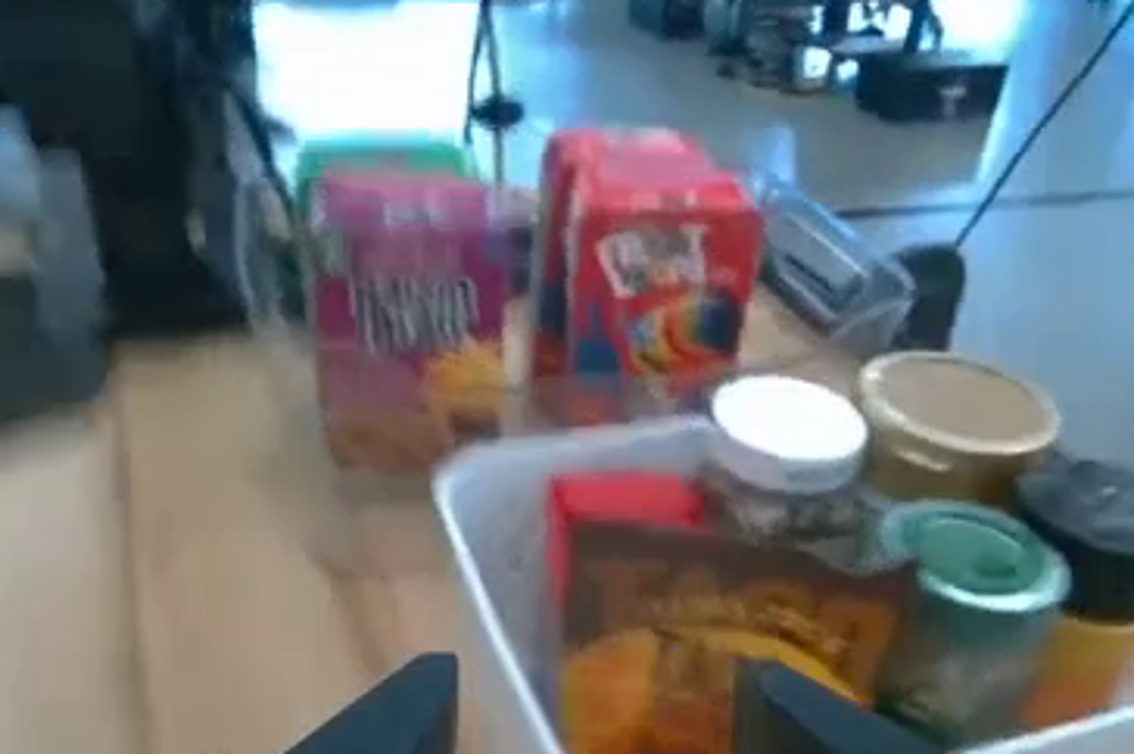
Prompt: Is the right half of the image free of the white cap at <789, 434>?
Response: no

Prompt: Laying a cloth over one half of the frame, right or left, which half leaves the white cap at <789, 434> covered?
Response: right

